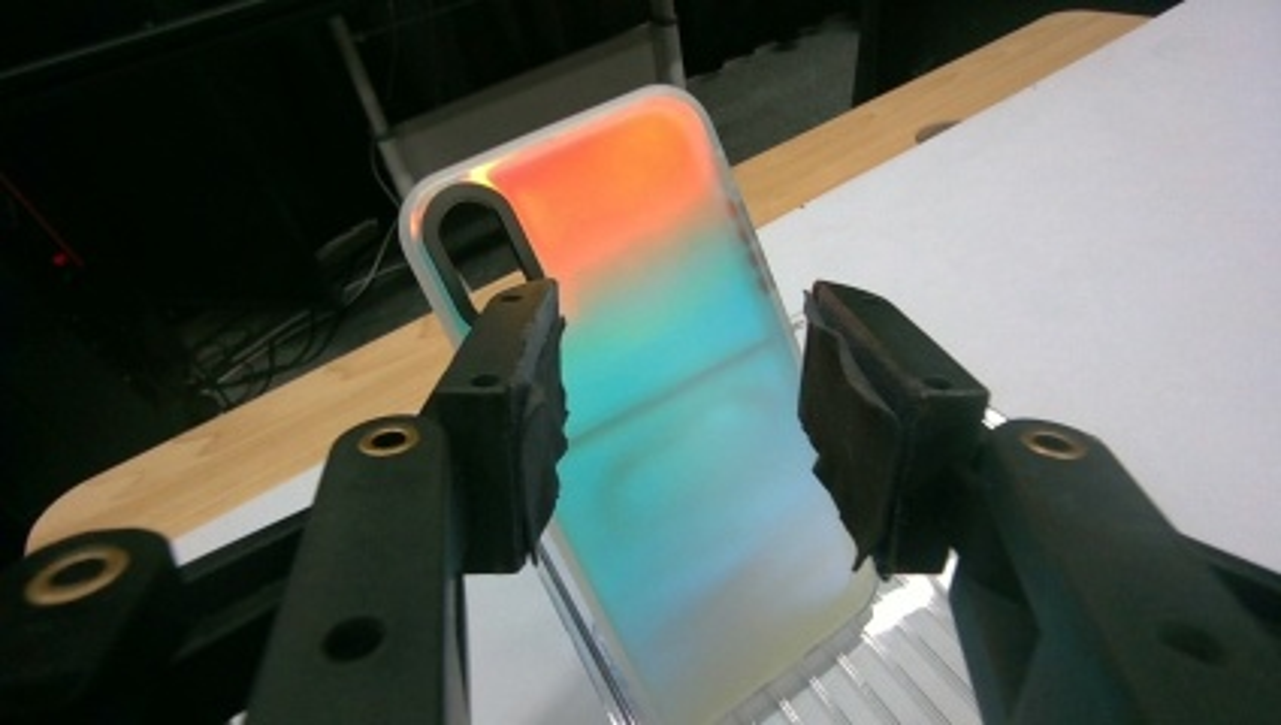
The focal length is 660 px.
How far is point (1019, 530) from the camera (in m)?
0.066
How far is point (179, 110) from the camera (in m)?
1.247
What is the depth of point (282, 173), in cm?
142.7
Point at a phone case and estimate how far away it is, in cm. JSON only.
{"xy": [699, 581], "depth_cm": 16.2}
